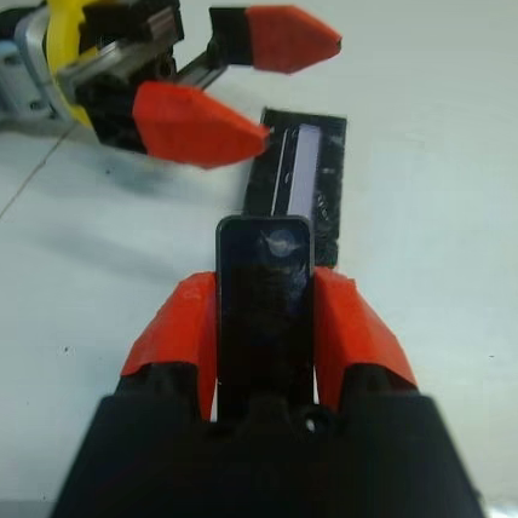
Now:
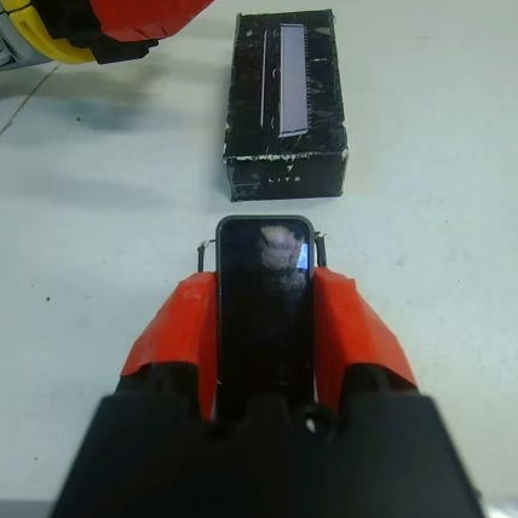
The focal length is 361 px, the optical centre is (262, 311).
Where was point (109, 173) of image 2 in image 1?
[131, 235]
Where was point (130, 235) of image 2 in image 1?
[143, 300]
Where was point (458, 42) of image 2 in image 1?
[451, 160]
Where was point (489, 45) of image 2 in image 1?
[478, 167]
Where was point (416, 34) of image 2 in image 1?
[418, 144]
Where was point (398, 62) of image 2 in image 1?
[397, 171]
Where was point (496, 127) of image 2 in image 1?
[467, 251]
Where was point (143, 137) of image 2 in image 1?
[165, 203]
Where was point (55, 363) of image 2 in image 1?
[67, 410]
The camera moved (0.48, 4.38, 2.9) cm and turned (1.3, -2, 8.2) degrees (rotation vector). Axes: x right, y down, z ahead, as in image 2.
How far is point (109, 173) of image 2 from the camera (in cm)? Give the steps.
Same point in image 1: (131, 235)
Lens distortion: small
With the camera's turn undone = (131, 235) rotated by (-1.3, 2, -8.2) degrees = (137, 263)
Disparity in y = 263 − 173 = 90 px
Pixels from centre = 263 − 311 = -48 px
Depth = (focal length × move down − pixels from centre × move ahead) ÷ disparity = (361 × 4.38 − (-48) × 2.9) ÷ 90 = (1581.18 − (-139.2)) ÷ 90 = 1720.38 ÷ 90 = 19.1 cm
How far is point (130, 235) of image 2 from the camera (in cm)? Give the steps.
Same point in image 1: (143, 300)
Lens distortion: small
With the camera's turn undone = (143, 300) rotated by (-1.3, 2, -8.2) degrees = (157, 324)
Disparity in y = 324 − 235 = 89 px
Pixels from centre = 324 − 311 = 13 px
Depth = (focal length × move down − pixels from centre × move ahead) ÷ disparity = (361 × 4.38 − 13 × 2.9) ÷ 89 = (1581.18 − 37.7) ÷ 89 = 1543.48 ÷ 89 = 17.3 cm
